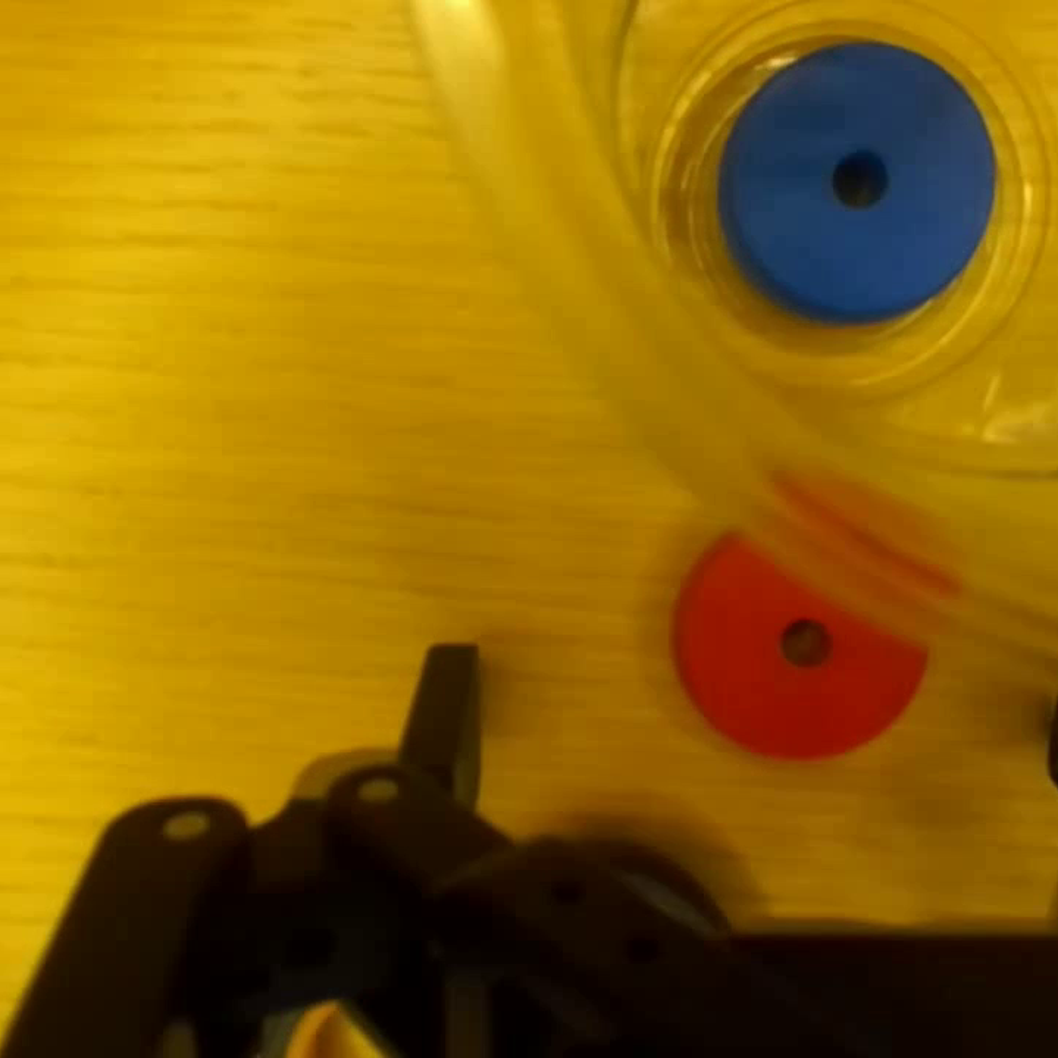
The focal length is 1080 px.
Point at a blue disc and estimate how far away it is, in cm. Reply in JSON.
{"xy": [860, 149], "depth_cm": 14.0}
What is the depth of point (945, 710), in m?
0.16
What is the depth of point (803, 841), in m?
0.16
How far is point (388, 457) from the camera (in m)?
0.16
